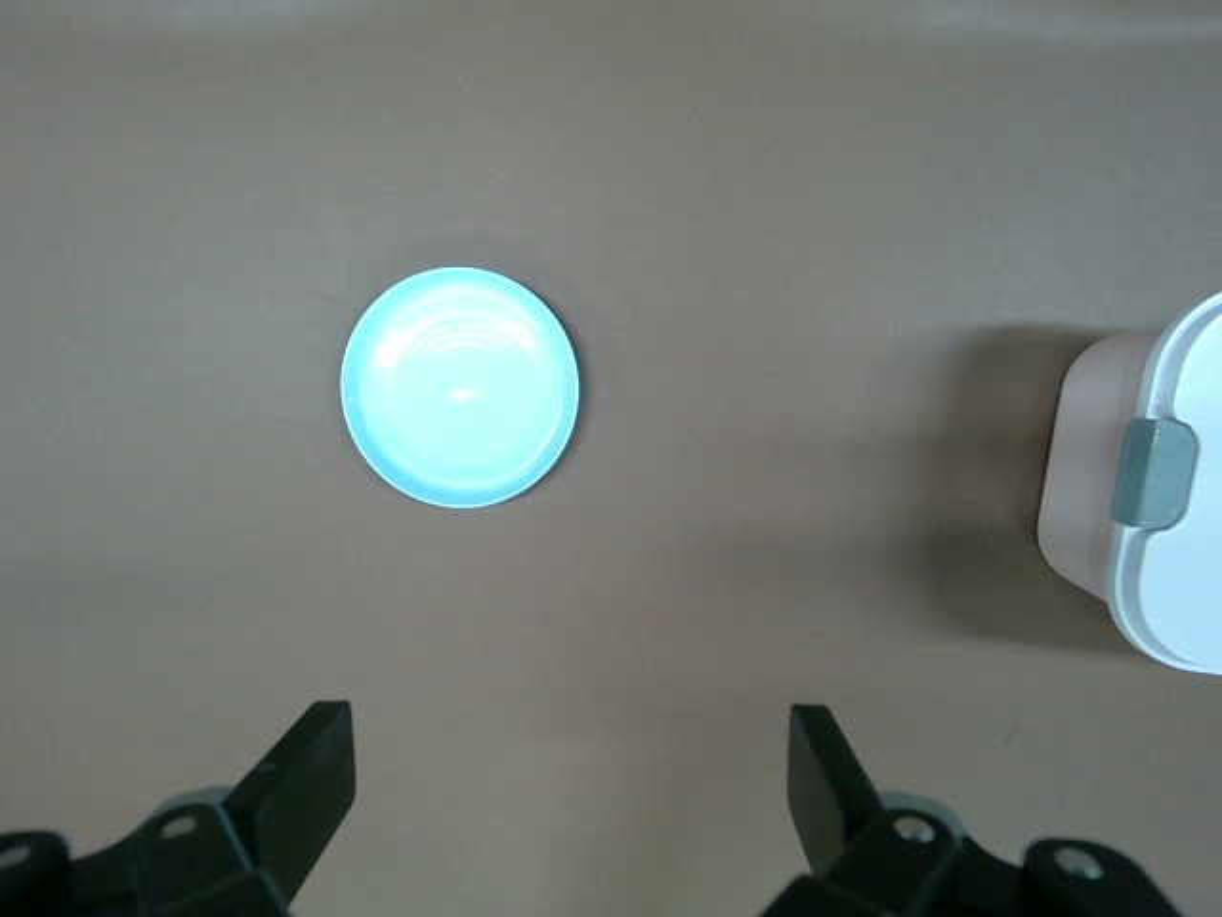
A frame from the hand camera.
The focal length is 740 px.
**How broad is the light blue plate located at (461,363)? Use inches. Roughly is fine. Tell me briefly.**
7 in wide.

